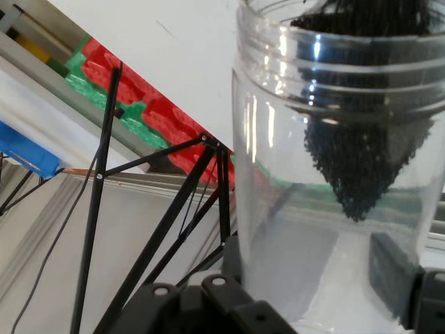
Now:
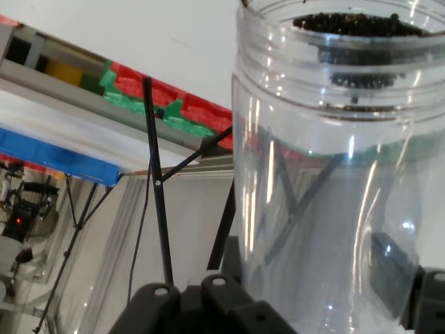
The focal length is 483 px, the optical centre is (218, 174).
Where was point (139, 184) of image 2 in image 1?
[75, 185]
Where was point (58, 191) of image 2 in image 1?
out of view
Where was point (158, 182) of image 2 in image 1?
[99, 176]
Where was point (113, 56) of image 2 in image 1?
[91, 29]
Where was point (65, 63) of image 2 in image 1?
[34, 42]
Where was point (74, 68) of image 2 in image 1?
[42, 50]
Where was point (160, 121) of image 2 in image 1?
[117, 121]
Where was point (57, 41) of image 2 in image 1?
[33, 19]
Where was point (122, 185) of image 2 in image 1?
[57, 182]
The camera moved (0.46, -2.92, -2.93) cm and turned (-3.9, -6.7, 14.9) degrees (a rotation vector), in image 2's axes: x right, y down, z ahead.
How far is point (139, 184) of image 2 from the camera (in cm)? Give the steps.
Same point in image 1: (75, 185)
Lens distortion: small
Corrected for the turn = (75, 185) rotated by (3.9, 6.7, -14.9) degrees = (137, 181)
Shift in y = 181 - 184 = -3 px, too small to triangulate
Depth by eye ≈ 293.4 cm
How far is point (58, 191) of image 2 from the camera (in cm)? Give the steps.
Same point in image 1: out of view, so can't triangulate
Depth by eye ≈ 554.7 cm
